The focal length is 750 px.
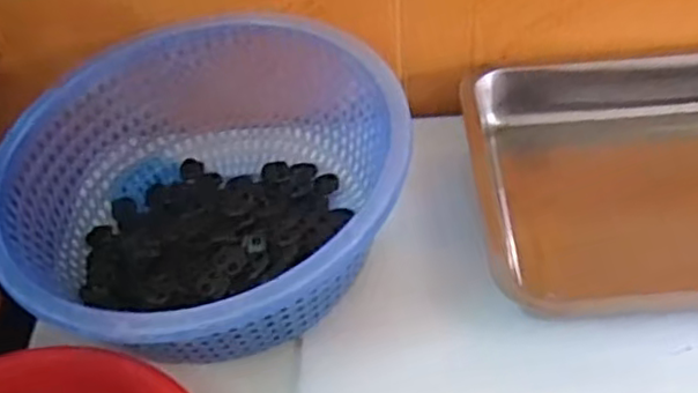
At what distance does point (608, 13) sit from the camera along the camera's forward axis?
0.615 meters

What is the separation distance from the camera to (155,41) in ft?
1.909

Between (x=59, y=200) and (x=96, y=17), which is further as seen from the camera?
(x=96, y=17)

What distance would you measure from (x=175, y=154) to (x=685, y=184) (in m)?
0.402

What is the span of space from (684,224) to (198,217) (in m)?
0.351

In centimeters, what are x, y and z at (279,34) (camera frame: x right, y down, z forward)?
(-5.3, -12.1, 57.6)

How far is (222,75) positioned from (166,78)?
43mm

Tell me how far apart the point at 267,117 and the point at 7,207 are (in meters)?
0.212

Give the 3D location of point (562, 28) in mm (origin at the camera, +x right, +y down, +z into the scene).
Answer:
(171, -133, 617)

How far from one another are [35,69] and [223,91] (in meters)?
0.165

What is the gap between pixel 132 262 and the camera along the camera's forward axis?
510 millimetres

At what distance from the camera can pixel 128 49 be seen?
1.898 feet

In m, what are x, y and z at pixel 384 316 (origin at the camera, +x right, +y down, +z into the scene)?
(0.024, 0.082, 0.506)

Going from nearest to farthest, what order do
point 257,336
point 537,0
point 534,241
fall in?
point 257,336 < point 534,241 < point 537,0

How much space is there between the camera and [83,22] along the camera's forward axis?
606mm

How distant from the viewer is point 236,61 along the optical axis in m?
0.596

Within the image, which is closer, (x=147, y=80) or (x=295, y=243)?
(x=295, y=243)

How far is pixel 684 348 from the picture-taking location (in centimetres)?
46.4

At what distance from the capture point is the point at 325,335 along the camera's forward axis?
0.501 metres

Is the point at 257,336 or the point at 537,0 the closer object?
the point at 257,336

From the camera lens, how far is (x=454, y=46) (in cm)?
62.0

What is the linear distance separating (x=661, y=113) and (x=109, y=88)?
448 mm

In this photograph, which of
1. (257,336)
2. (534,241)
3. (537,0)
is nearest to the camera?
(257,336)
